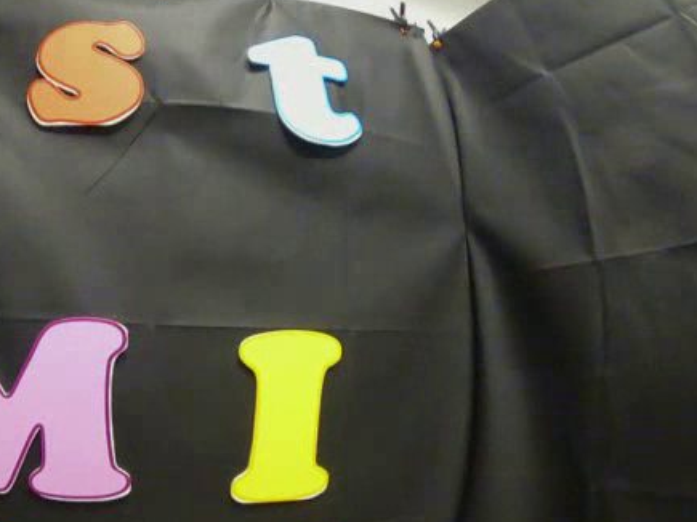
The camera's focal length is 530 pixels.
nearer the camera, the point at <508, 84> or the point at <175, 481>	the point at <175, 481>
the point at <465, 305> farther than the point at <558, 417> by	121mm
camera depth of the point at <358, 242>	818mm
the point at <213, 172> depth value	733mm
